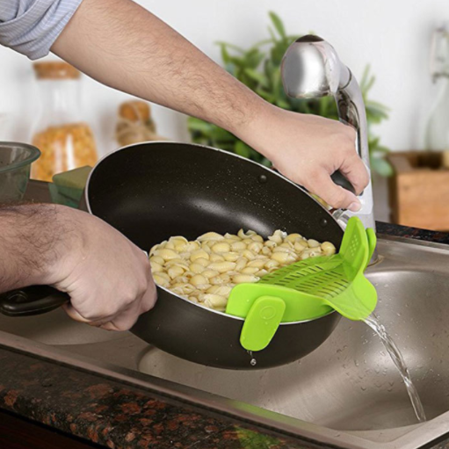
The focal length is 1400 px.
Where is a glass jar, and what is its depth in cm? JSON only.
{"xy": [61, 122], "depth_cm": 274.7}
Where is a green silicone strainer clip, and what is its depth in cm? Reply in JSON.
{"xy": [308, 289], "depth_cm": 133.0}
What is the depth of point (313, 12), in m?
3.31
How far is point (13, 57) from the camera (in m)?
2.93
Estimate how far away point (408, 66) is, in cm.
336.6
